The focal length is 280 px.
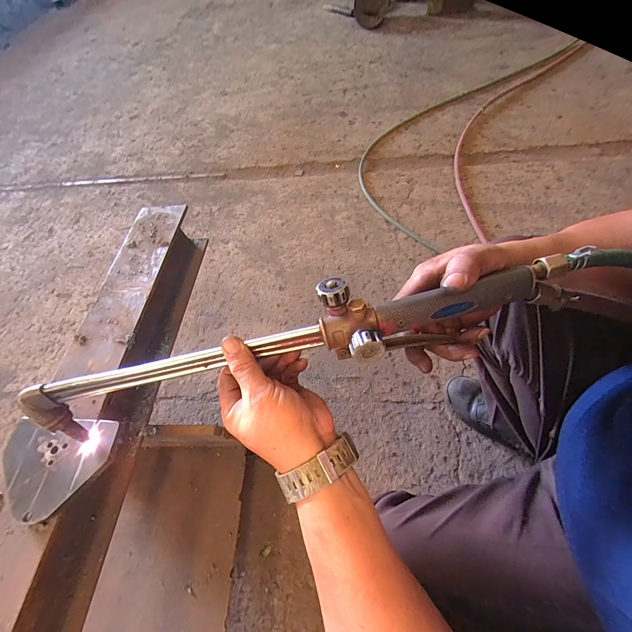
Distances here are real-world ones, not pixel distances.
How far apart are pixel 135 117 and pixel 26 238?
89.6cm

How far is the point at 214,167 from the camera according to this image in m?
1.285

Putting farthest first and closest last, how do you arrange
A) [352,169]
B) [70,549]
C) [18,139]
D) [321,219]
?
1. [18,139]
2. [352,169]
3. [321,219]
4. [70,549]

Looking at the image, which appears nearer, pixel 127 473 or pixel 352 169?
pixel 127 473

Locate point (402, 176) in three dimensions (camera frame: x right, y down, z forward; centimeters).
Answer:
(32.8, -52.6, 107.3)

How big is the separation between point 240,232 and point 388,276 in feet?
1.884

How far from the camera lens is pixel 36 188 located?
1.315 meters

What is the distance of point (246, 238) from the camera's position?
1.060 m

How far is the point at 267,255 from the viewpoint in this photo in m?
1.009

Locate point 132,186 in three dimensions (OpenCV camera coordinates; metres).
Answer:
(-0.819, -0.578, 1.267)

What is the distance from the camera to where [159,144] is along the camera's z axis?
4.591 feet

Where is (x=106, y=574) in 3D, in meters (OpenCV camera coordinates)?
(-0.358, 0.442, 0.486)

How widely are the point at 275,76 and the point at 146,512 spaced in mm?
2064

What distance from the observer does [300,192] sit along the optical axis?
1137 mm

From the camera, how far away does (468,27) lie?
112.2 cm

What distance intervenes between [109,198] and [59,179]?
33.7cm

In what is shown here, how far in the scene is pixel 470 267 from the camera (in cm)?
22.8

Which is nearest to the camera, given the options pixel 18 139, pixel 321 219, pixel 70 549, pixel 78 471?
pixel 78 471

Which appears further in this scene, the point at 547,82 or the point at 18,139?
the point at 18,139

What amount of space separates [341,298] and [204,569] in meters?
0.546

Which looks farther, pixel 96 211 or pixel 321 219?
pixel 96 211

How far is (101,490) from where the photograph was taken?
1.347 feet

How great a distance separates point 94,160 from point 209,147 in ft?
1.844
